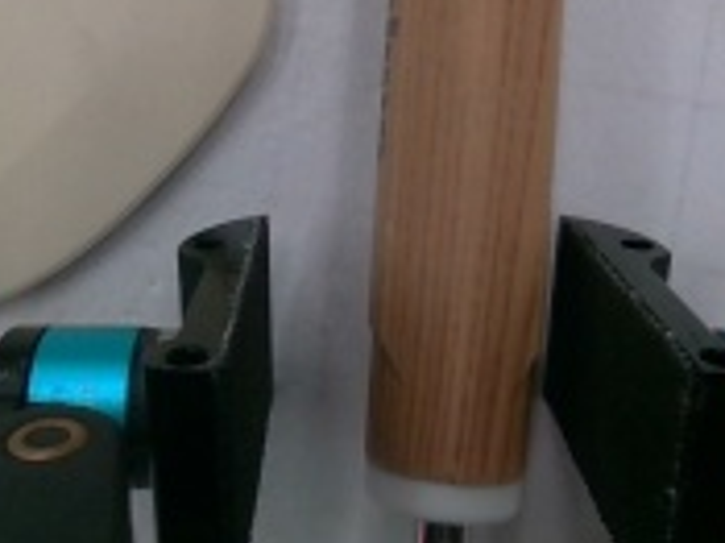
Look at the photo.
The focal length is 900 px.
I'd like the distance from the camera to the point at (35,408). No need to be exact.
I'd estimate 7 centimetres.
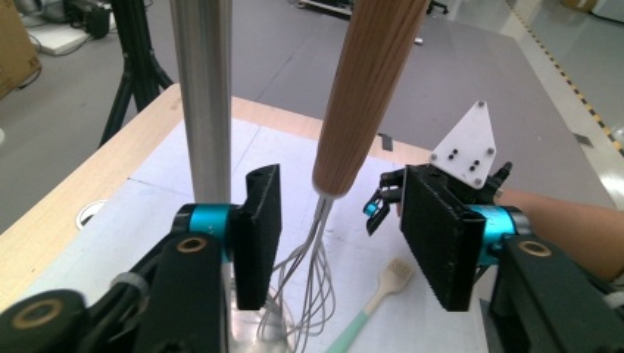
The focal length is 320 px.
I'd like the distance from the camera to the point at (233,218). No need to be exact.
I'd estimate 8 centimetres.
